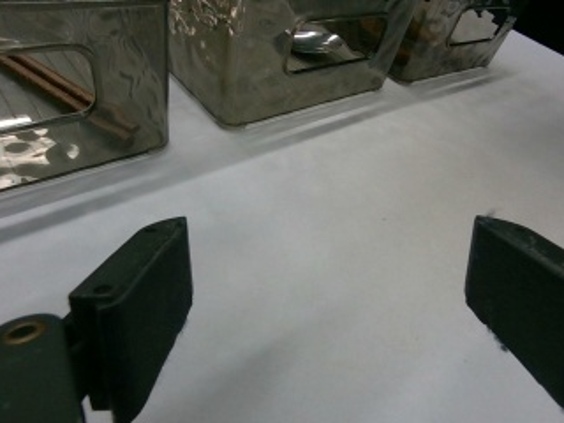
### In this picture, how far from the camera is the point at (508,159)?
about 10.6 inches

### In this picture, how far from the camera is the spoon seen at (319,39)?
about 12.6 inches

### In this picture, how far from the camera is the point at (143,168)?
about 7.6 inches

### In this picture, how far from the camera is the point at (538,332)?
about 2.9 inches

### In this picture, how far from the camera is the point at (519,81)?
about 14.9 inches

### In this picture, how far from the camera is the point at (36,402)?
about 1.9 inches

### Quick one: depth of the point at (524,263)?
about 3.0 inches

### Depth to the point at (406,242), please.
about 7.6 inches

